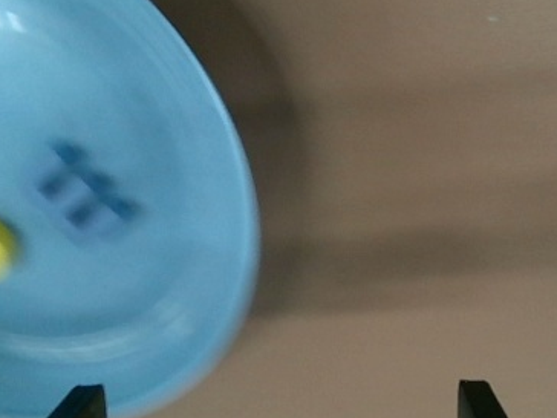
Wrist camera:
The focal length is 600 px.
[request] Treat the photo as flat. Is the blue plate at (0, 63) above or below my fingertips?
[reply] The blue plate at (0, 63) appears above the fingertips in the photo.
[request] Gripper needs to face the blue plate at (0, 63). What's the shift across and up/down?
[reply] Move 95 millimetres left and 94 millimetres up to align with the blue plate.
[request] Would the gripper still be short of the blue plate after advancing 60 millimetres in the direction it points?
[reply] No
